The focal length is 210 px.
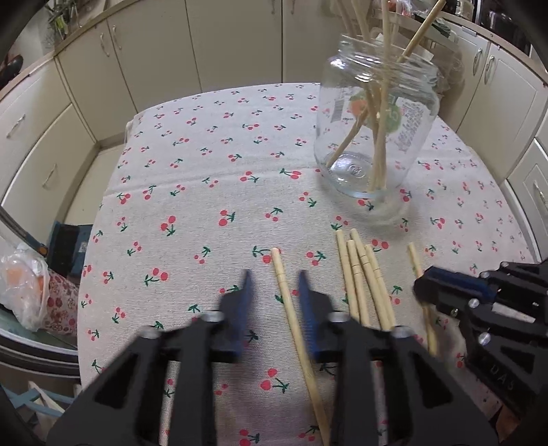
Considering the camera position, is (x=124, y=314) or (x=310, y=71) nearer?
(x=124, y=314)

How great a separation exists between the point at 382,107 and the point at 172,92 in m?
1.018

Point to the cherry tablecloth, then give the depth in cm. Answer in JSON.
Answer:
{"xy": [212, 178], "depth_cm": 17.5}

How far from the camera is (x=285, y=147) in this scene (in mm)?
198

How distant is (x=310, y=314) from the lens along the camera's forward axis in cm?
8.7

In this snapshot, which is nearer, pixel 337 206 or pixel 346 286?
pixel 346 286

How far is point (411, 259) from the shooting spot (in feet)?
0.436

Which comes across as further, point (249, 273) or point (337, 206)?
point (337, 206)

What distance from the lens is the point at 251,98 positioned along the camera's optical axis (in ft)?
0.838

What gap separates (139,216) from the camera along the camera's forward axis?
0.506 feet

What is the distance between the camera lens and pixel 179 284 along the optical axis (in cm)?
12.6

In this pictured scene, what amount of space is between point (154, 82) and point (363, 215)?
3.407ft

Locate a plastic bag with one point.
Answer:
(24,285)

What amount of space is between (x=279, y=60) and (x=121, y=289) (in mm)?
949

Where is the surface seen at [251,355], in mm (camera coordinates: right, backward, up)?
(-12, -103, -76)

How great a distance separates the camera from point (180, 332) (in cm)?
7.3

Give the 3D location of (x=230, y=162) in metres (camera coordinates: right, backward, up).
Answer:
(-0.038, -0.185, 0.055)

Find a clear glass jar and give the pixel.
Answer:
(375,137)

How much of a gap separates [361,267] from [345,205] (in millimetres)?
52

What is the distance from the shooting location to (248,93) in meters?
0.263
